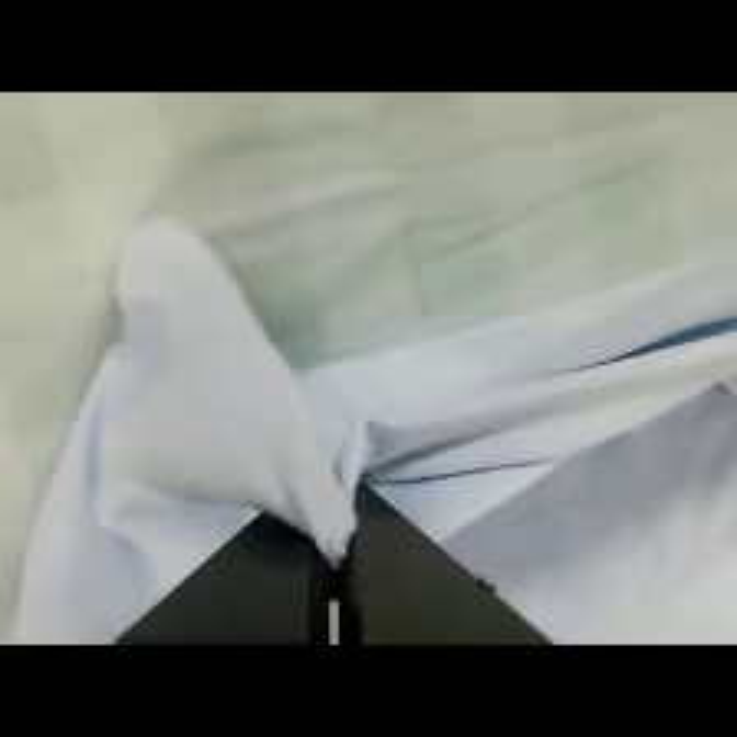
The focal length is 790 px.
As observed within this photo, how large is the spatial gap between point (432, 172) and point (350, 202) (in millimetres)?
36

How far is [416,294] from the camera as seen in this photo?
0.313 meters

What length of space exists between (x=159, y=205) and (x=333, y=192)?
0.217ft

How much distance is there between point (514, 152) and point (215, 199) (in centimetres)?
12.1

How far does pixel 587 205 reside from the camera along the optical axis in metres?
0.325

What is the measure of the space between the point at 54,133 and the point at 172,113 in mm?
43

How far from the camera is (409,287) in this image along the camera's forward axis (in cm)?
31.2

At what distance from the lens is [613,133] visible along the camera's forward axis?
326mm

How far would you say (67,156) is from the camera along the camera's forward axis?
284 millimetres

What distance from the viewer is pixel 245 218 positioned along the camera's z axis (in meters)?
0.298

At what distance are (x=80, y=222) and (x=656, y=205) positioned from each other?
0.759 ft

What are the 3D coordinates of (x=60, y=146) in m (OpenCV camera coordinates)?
(-0.102, -0.085, 0.284)

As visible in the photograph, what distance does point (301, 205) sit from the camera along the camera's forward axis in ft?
0.992

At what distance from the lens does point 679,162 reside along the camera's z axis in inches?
13.07

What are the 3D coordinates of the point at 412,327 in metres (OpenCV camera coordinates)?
(0.027, -0.021, 0.313)

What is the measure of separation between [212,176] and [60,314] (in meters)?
0.075

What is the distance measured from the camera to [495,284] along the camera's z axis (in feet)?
1.047

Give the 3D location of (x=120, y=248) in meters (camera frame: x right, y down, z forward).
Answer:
(-0.082, -0.049, 0.289)
